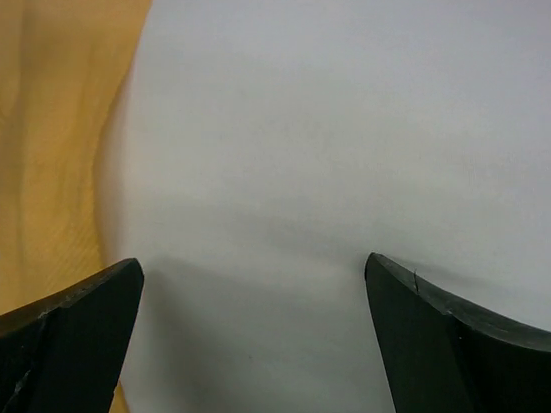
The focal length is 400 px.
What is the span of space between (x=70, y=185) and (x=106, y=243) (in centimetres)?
3.4

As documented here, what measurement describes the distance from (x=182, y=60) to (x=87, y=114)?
54mm

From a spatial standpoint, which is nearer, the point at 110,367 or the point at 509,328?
the point at 509,328

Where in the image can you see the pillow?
[345, 121]

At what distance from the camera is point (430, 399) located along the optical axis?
9.1 cm

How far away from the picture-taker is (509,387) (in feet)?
0.202

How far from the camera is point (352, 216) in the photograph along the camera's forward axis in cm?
15.7

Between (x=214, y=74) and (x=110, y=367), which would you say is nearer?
(x=110, y=367)

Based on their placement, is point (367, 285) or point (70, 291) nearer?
point (70, 291)

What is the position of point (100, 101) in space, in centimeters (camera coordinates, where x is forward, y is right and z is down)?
(19.2, -8.6, -5.2)

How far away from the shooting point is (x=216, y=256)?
16.2 centimetres

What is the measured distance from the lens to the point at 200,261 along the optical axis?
0.534ft

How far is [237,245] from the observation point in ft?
0.526

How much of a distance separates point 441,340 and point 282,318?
78 mm

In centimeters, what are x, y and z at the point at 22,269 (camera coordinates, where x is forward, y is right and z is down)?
(17.3, -11.4, 2.8)

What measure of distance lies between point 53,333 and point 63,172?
4.64 inches

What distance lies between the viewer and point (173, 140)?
17.5cm

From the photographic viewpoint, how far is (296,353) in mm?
154
